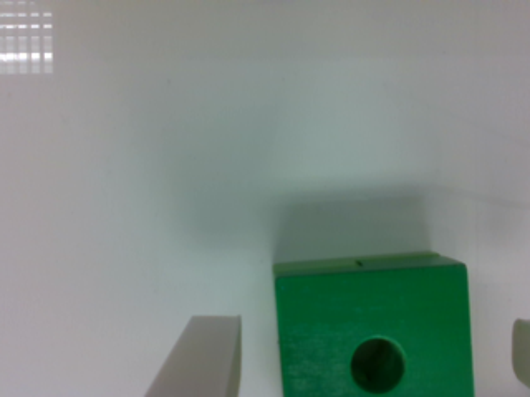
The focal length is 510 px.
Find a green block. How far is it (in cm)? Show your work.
Position in the image: (378, 325)
Endpoints: (279, 333), (470, 323)
Apparent span = √((470 − 279)² + (333 − 323)²) = 191 px
Real span ≈ 5.9 cm
Depth = focal length × real span / apparent span = 510 × 5.9 / 191 = 15.8 cm
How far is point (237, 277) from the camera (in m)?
0.185
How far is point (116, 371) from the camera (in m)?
0.185
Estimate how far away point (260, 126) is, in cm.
18.2
